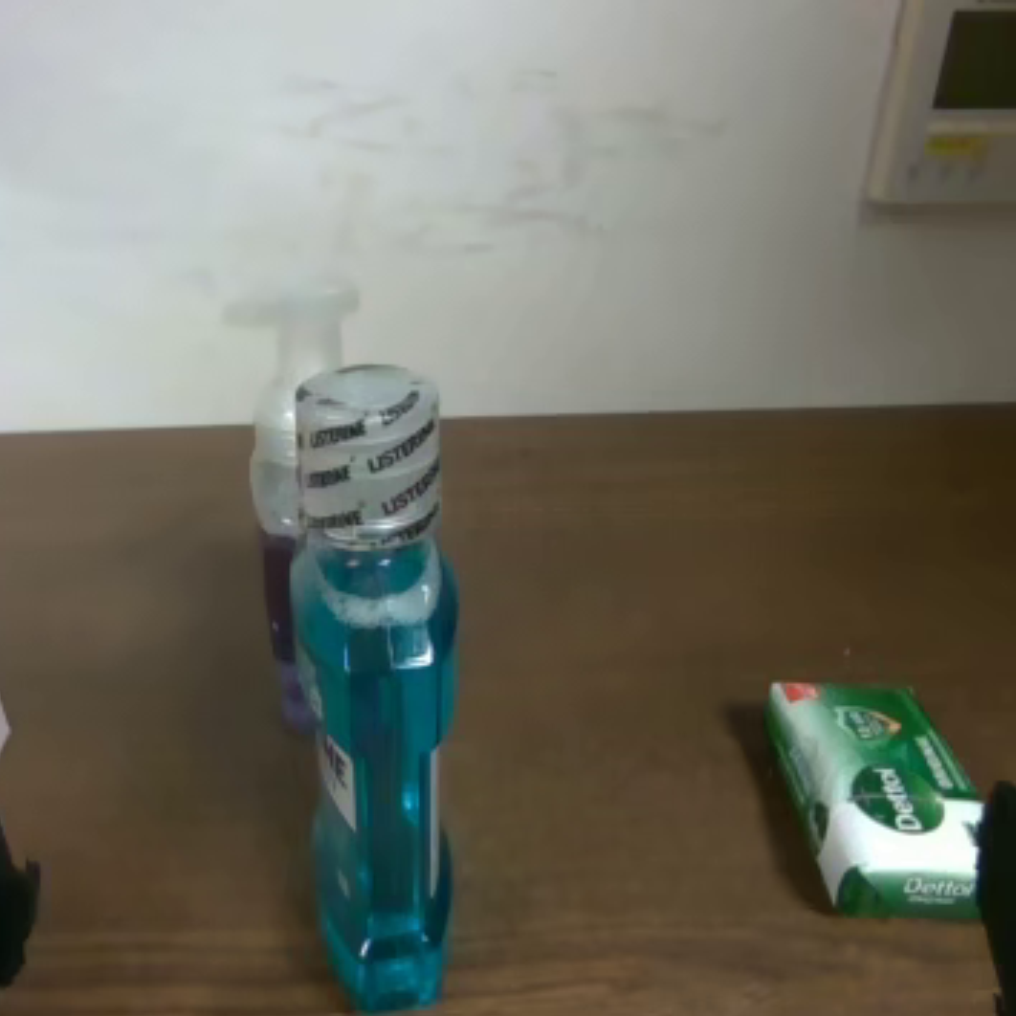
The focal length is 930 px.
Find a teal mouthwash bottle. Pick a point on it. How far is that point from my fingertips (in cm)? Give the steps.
Where the fingertips would meet: at (454, 855), depth ≈ 9.5 cm
Teal mouthwash bottle: at (371, 575), depth ≈ 20.4 cm
Forward = object depth - fingertip depth = 20.4 - 9.5 = 10.9 cm
Right of the fingertips ≈ -1.8 cm
Down from the fingertips ≈ -2.1 cm
Straight-line distance = √(forward² + right² + down²) = √(10.9² + (-1.8)² + (-2.1)²) = 11.2 cm
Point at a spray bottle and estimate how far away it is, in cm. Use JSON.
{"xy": [308, 305], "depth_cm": 59.3}
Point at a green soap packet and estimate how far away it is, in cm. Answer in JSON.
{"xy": [888, 802], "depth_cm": 28.9}
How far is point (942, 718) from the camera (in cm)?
37.2
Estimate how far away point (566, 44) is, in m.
0.54
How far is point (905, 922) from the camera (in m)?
0.29
